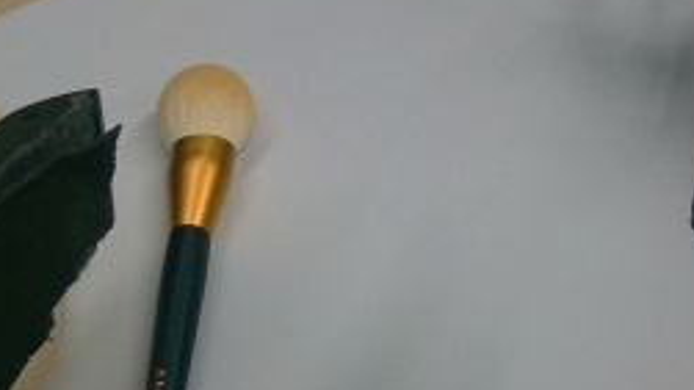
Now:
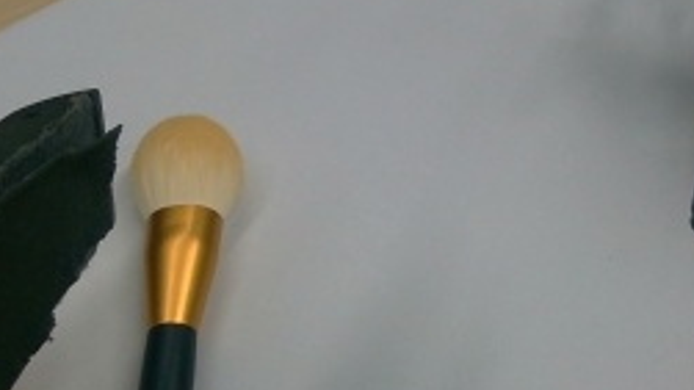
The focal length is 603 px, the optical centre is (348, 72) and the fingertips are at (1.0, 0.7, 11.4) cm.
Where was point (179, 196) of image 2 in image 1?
[200, 127]
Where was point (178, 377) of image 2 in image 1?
[194, 269]
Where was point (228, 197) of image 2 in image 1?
[241, 132]
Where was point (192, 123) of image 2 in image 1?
[212, 69]
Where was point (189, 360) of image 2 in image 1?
[203, 260]
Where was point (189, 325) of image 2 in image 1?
[205, 228]
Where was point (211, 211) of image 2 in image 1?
[226, 142]
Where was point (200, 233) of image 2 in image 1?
[217, 158]
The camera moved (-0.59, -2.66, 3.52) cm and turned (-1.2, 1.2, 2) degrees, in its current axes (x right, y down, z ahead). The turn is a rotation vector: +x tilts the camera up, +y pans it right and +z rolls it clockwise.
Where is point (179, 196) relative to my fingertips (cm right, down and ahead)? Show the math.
In image 1: (200, 127)
Lens distortion: small
With the camera's turn undone = (200, 127) rotated by (1.2, -1.2, -2) degrees = (189, 120)
Shift in y = 120 − 196 = -76 px
Pixels from centre = 120 − 72 = 48 px
Depth = (focal length × move down − pixels from centre × move ahead) / shift = (603 × (-2.66) − 48 × 3.52) / (-76) = (-1603.98 − 168.96) / (-76) = -1772.94 / (-76) = 23.3 cm
Right of the camera = (x − centre x) × depth / focal length = (179 − 348) × 23.3 / 603 = -6.5 cm
Down from the camera = (y − centre y) × depth / focal length = (196 − 72) × 23.3 / 603 = 4.8 cm
From the fingertips = (right, down, depth) − fingertips = (-6.5, 4.8, 23.3) − (1.0, 0.7, 11.4) = (-7.5, 4.1, 11.9) cm
Between the fingers? no
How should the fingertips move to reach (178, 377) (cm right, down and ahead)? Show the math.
In image 1: (194, 269)
Lens distortion: small
With the camera's turn undone = (194, 269) rotated by (1.2, -1.2, -2) degrees = (188, 262)
Shift in y = 262 − 377 = -115 px
Pixels from centre = 262 − 72 = 190 px
Depth = (focal length × move down − pixels from centre × move ahead) / shift = (603 × (-2.66) − 190 × 3.52) / (-115) = (-1603.98 − 668.8) / (-115) = -2272.78 / (-115) = 19.8 cm
Right of the camera = (x − centre x) × depth / focal length = (178 − 348) × 19.8 / 603 = -5.6 cm
Down from the camera = (y − centre y) × depth / focal length = (377 − 72) × 19.8 / 603 = 10.0 cm
From the fingertips = (right, down, depth) − fingertips = (-5.6, 10.0, 19.8) − (1.0, 0.7, 11.4) = (-6.6, 9.3, 8.4) cm
Between the fingers? no
